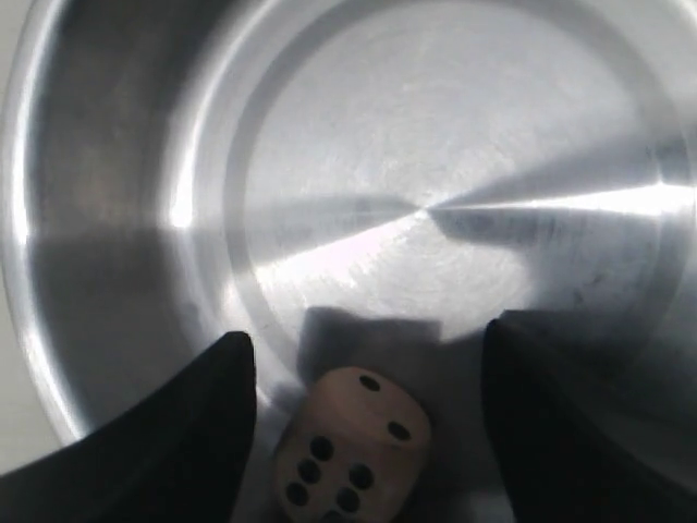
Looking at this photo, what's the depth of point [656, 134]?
Approximately 11.7 centimetres.

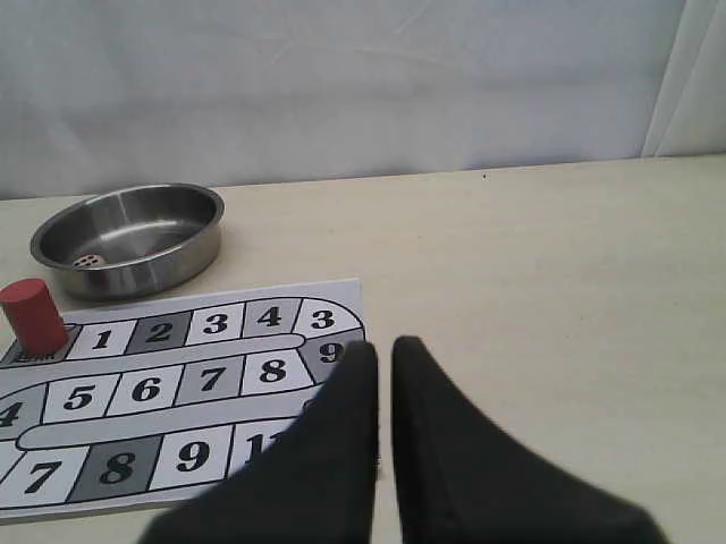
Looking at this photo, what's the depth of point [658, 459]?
Approximately 33.1 centimetres.

